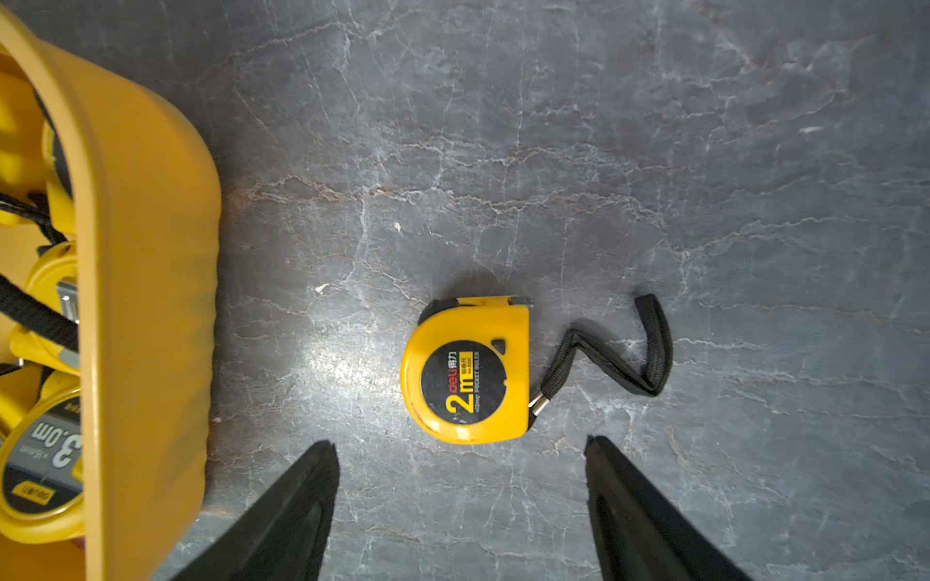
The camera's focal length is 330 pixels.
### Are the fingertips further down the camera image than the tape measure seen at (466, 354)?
Yes.

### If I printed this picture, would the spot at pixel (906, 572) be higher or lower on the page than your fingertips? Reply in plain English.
In the picture, the spot at pixel (906, 572) appears lower than the fingertips.

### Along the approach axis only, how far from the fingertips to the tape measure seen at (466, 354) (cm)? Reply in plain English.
Along where the gripper points, the separation between its tips and the tape measure seen at (466, 354) is 4.4 cm.

